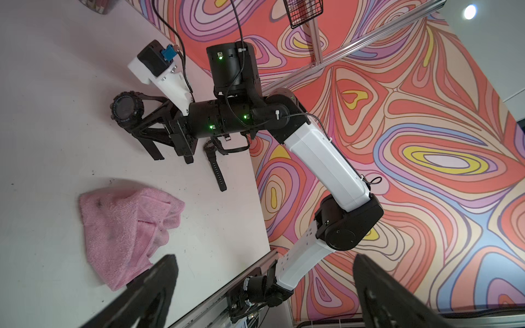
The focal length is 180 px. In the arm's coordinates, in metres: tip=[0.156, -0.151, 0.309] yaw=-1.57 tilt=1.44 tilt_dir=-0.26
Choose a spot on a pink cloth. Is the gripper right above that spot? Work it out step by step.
Pink cloth: pixel (128, 217)
Where the gripper would land: left of the image
Offset right in the image: about 0.034 m
Offset up in the image: about 0.106 m
Image right, in the arm's axes = (cos(yaw), sin(yaw)) = (cos(-1.57), sin(-1.57)) = (0.001, -1.000)
Image up, in the arm's axes = (-sin(yaw), cos(yaw)) = (1.000, 0.001)
Move = offset right * image right + offset up * image up = 0.034 * (0.001, -1.000) + 0.106 * (1.000, 0.001) = (0.106, -0.034) m
New position = tip + move = (0.156, -0.151) + (0.106, -0.034) = (0.262, -0.185) m
Distance to move = sqrt(0.106^2 + (-0.034)^2) = 0.111 m
Lined up (within 0.02 m)? 0.111 >= 0.02, so no
